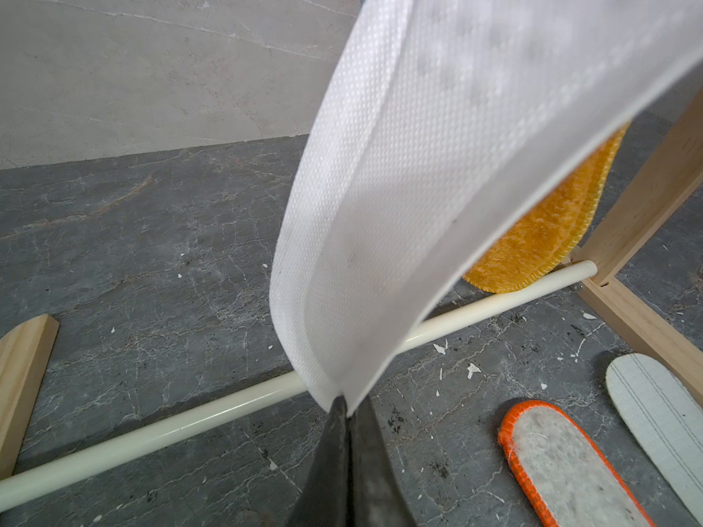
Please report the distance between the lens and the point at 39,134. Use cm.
35.7 centimetres
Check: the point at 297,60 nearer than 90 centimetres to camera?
yes
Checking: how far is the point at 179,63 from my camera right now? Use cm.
34.8 centimetres
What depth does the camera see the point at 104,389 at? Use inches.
7.8 inches
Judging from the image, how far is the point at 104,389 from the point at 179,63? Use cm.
34.2 centimetres
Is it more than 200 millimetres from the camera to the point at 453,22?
no
